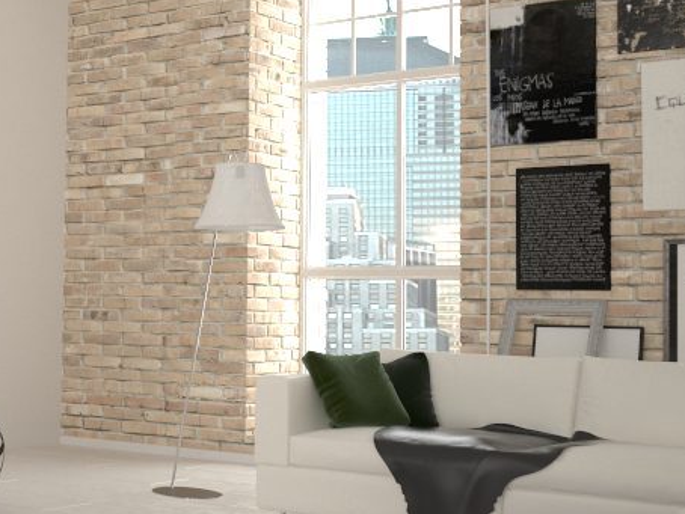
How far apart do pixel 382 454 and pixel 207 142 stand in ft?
11.9

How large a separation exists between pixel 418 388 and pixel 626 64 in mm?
2280

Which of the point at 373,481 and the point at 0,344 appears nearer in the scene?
the point at 373,481

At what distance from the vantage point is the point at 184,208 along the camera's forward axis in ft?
29.4

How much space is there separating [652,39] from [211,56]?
2.81 metres

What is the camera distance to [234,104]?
879cm

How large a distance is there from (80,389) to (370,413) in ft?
12.2

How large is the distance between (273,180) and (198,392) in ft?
4.89

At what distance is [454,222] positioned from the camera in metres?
8.79

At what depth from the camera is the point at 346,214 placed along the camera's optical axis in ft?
30.1

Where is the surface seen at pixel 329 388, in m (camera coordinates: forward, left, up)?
(6.19, 0.07, -0.59)

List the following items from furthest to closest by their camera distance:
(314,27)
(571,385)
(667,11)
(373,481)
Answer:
(314,27), (667,11), (571,385), (373,481)

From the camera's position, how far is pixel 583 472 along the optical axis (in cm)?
543

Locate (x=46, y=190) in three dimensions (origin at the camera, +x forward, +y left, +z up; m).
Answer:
(9.29, 2.07, 0.47)

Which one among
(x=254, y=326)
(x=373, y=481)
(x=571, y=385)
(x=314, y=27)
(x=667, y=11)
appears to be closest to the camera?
(x=373, y=481)

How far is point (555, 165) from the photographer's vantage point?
776 centimetres

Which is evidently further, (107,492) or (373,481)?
(107,492)

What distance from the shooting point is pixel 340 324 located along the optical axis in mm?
9153

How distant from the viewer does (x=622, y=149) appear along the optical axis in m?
7.59

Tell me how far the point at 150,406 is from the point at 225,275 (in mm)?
1066

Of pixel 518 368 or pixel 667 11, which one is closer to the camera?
pixel 518 368

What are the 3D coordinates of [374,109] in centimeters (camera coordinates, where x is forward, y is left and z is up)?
(909, -20, 98)

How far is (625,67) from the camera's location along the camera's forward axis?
7.60 meters
